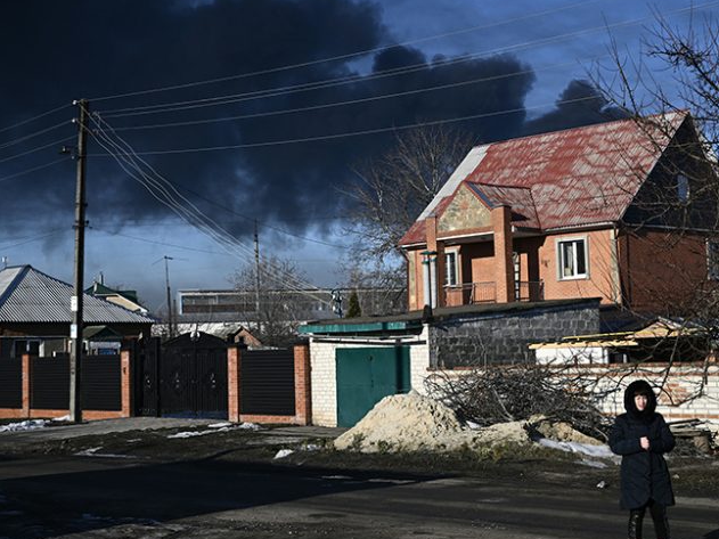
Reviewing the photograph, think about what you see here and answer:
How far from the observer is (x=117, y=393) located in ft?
121

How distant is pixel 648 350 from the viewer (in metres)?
25.5

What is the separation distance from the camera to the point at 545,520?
13.0 meters

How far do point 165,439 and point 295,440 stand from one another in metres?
4.04

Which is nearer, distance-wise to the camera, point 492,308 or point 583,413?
point 583,413

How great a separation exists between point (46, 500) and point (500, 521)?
697 centimetres

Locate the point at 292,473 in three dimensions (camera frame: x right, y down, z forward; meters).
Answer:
(-1.19, 3.61, 19.95)

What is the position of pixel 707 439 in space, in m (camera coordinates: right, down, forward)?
(6.52, 3.19, 20.94)

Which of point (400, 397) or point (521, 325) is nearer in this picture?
point (400, 397)

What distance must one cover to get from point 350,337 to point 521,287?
47.4 ft

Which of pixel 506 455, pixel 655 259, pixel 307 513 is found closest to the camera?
pixel 307 513

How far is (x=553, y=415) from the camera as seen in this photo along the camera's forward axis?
2301 centimetres

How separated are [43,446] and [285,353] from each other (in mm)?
6699

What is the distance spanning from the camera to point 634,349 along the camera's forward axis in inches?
1032

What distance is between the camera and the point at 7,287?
5532 centimetres

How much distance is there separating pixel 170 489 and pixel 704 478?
326 inches

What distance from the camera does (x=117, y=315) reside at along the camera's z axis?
56.6 m

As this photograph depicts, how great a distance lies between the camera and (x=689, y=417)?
21.7 m

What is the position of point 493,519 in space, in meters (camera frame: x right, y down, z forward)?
(1.58, 2.93, 13.17)

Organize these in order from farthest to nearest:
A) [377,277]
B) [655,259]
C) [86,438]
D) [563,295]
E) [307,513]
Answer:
[377,277], [563,295], [86,438], [655,259], [307,513]

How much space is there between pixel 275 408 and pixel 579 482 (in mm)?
14943

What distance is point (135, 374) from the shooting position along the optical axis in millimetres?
36206

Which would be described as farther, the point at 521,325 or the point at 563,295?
the point at 563,295
